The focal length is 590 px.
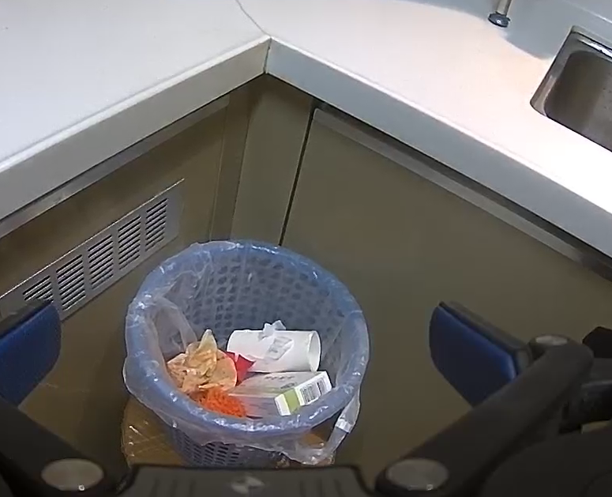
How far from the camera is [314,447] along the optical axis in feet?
1.954

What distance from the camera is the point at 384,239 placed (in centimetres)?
61.1

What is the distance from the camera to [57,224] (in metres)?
0.443

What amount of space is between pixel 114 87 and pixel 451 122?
0.279 metres

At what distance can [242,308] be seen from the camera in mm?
707

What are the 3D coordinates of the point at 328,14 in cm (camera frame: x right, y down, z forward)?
(2.8, -25.2, 60.4)

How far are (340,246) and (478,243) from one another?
0.168m

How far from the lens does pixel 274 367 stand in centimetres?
67.3

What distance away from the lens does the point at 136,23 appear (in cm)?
50.7

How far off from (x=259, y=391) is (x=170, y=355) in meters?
0.108

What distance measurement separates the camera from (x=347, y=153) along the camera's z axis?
1.903 ft

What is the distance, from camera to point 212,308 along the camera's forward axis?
2.266 feet

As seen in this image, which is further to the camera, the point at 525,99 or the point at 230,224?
the point at 230,224

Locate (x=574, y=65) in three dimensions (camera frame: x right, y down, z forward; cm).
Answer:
(40.5, -25.6, 77.8)

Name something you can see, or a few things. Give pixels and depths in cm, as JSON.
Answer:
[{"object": "L-shaped white table", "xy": [38, 73], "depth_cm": 42.0}, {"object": "waste bin", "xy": [249, 348], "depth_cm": 68.8}]

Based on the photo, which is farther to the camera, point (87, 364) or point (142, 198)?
point (87, 364)

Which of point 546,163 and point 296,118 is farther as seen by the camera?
point 296,118

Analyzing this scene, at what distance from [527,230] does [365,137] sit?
0.586ft
